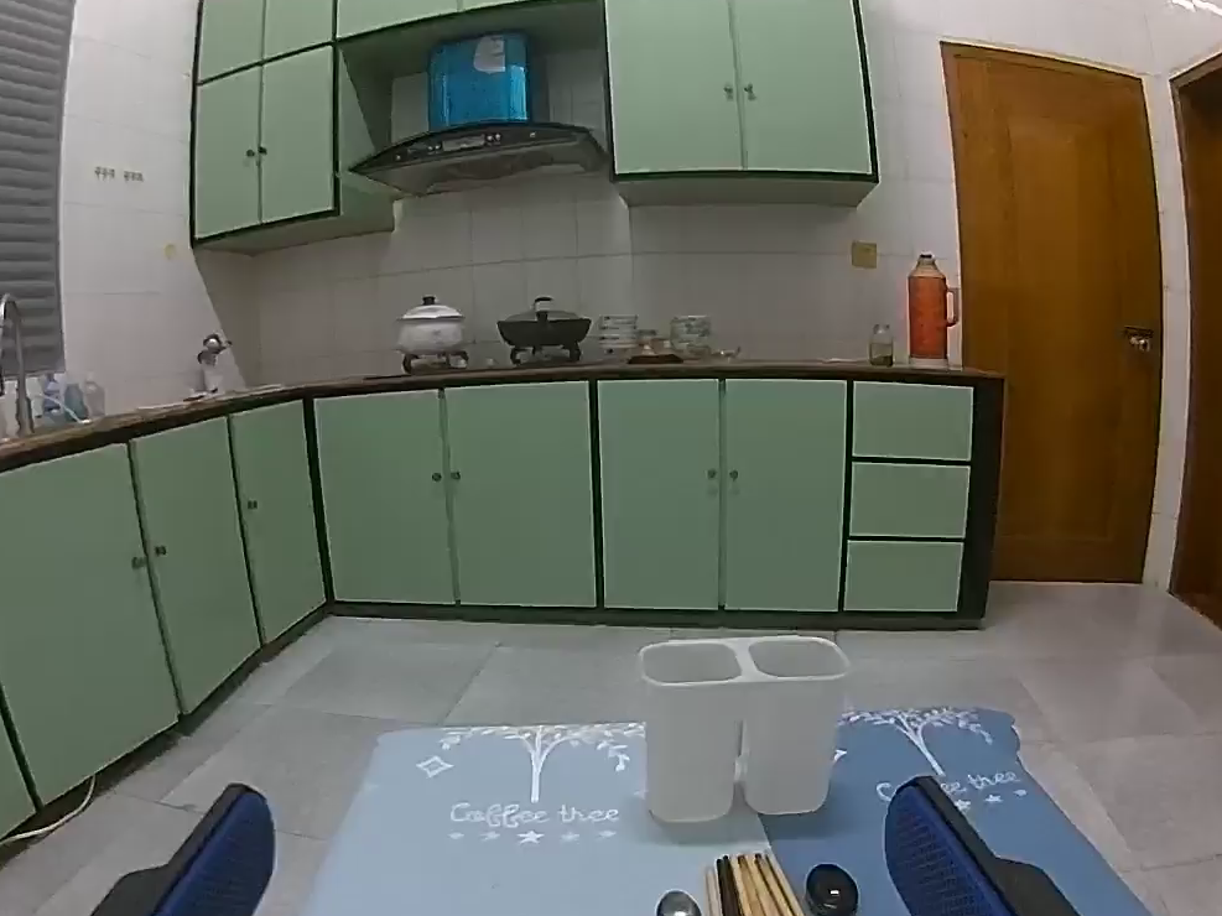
**Question:** Suppose you trimmed away the right half of the picture. Would most of the sink tap remain?
**Answer:** Yes.

**Question:** Gust hitting the sink tap on its centre-facing side: would it move right or left in the photo?
**Answer:** Left.

